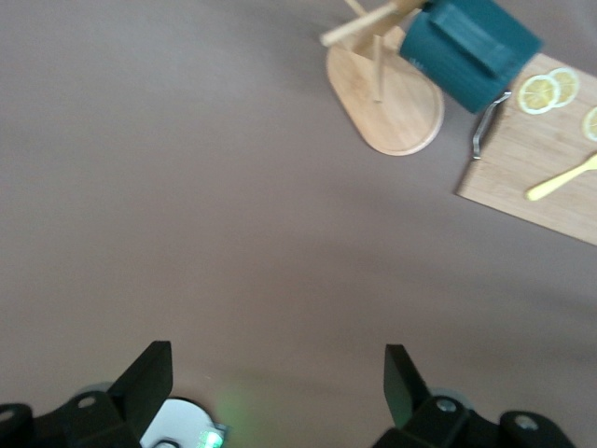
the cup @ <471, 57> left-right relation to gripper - Right
